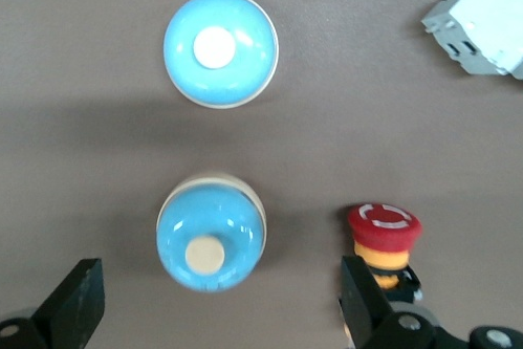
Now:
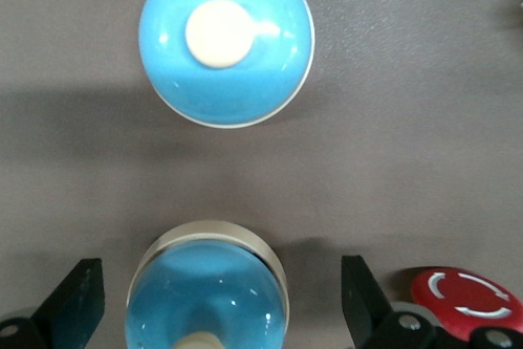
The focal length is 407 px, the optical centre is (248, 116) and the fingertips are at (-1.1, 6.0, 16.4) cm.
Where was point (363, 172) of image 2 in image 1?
[316, 138]
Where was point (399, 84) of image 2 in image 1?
[339, 77]
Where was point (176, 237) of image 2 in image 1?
[189, 181]
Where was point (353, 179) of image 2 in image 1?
[310, 143]
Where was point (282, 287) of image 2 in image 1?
[260, 214]
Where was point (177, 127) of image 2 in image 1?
[188, 108]
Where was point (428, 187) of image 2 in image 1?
[361, 147]
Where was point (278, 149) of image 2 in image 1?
[257, 122]
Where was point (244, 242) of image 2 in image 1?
[235, 184]
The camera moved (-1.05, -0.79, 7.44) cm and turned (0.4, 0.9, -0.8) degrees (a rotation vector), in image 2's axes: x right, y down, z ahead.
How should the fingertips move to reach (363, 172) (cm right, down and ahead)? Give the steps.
Same point in image 1: (316, 138)
Lens distortion: small
Corrected for the turn = (316, 138) rotated by (-0.4, -0.9, 0.8) degrees = (309, 142)
Parallax in x = 309 − 363 = -54 px
Pixels from centre = 309 − 248 = 61 px
Depth = (focal length × move right − pixels from centre × move ahead) ÷ parallax = (407 × (-1.05) − 61 × 7.44) ÷ (-54) = (-427.35 − 453.84) ÷ (-54) = -881.19 ÷ (-54) = 16.3 cm
Right of the camera = (x − centre x) × depth ÷ focal length = (363 − 248) × 16.3 ÷ 407 = 4.6 cm
Down from the camera = (y − centre y) × depth ÷ focal length = (172 − 116) × 16.3 ÷ 407 = 2.2 cm
From the fingertips = (right, down, depth) − fingertips = (4.6, 2.2, 16.3) − (-1.1, 6.0, 16.4) = (5.7, -3.8, -0.1) cm
Between the fingers? no
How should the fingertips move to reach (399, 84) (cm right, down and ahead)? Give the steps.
Same point in image 1: (339, 77)
Lens distortion: small
Corrected for the turn = (339, 77) rotated by (-0.4, -0.9, 0.8) degrees = (333, 81)
Parallax in x = 333 − 399 = -66 px
Pixels from centre = 333 − 248 = 85 px
Depth = (focal length × move right − pixels from centre × move ahead) ÷ parallax = (407 × (-1.05) − 85 × 7.44) ÷ (-66) = (-427.35 − 632.4) ÷ (-66) = -1059.75 ÷ (-66) = 16.1 cm
Right of the camera = (x − centre x) × depth ÷ focal length = (399 − 248) × 16.1 ÷ 407 = 6.0 cm
Down from the camera = (y − centre y) × depth ÷ focal length = (84 − 116) × 16.1 ÷ 407 = -1.3 cm
From the fingertips = (right, down, depth) − fingertips = (6.0, -1.3, 16.1) − (-1.1, 6.0, 16.4) = (7.1, -7.3, -0.3) cm
Between the fingers? no
